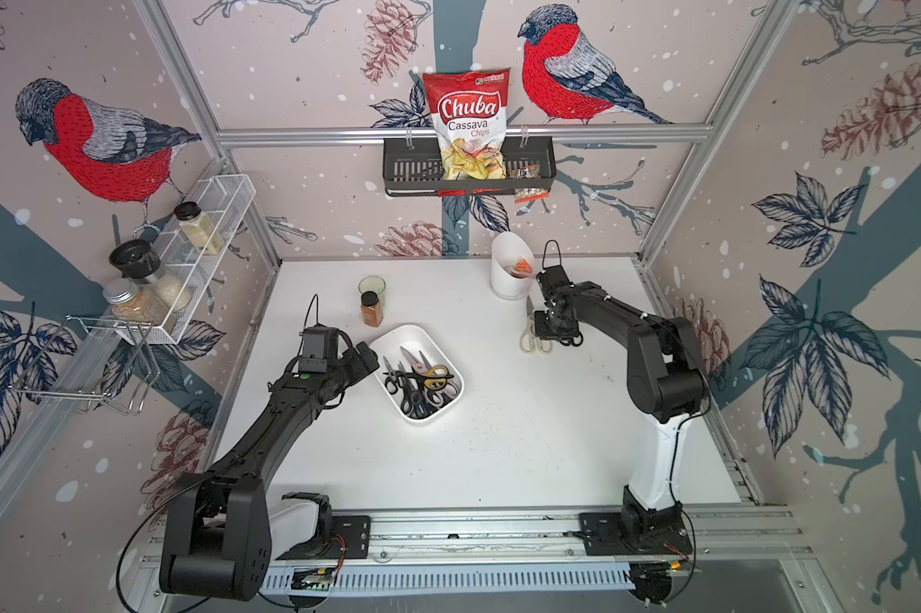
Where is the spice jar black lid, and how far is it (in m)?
(197, 225), 0.744 m
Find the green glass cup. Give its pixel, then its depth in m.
(370, 283), 1.097 m
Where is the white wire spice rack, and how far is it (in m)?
(189, 255), 0.806 m
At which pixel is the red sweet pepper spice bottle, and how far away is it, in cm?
(372, 308), 101.4 cm
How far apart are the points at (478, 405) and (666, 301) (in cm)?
68.9
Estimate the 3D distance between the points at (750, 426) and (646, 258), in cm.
55.6
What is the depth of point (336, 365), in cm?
73.9
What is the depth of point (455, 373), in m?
0.912
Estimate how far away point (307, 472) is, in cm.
86.9
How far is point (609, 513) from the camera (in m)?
0.766
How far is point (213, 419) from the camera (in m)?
0.948
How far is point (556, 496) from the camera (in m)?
0.800
